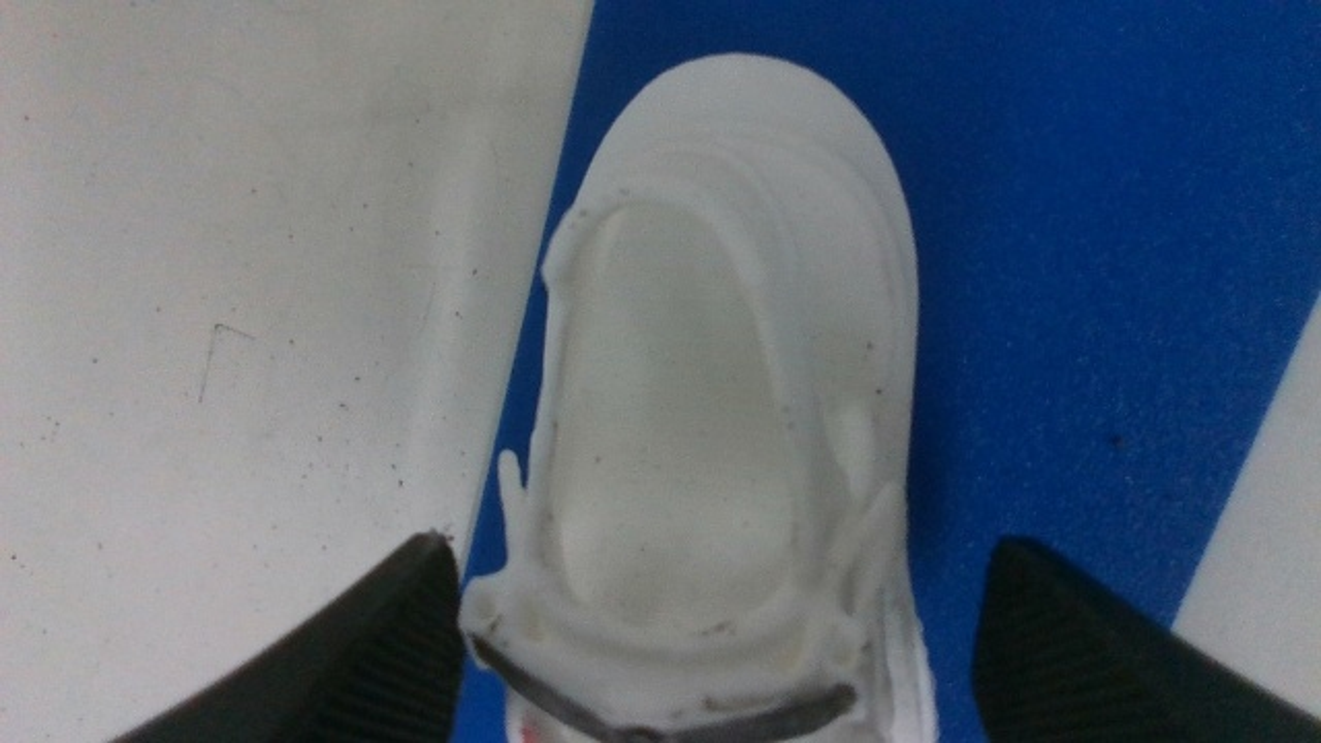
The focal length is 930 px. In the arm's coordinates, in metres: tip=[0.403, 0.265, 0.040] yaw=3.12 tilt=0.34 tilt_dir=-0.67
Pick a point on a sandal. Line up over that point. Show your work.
Sandal: pixel (713, 413)
Spot straight below the gripper: (732, 582)
Gap right in the image ≈ -0.004 m
Gap up in the image ≈ 0.023 m
Image right, in the arm's axes = (cos(yaw), sin(yaw)) = (cos(3.12), sin(3.12)) = (-1.000, 0.022)
Image up, in the arm's axes = (-sin(yaw), cos(yaw)) = (-0.022, -1.000)
Move = gap right * image right + gap up * image up = -0.004 * (-1.000, 0.022) + 0.023 * (-0.022, -1.000) = (0.003, -0.023) m
Goal = tip + move = (0.403, 0.265) + (0.003, -0.023) = (0.406, 0.242) m
Distance to move = sqrt(0.003^2 + (-0.023)^2) = 0.023 m
Lined up already (within 0.02 m)? 0.023 >= 0.02, so no
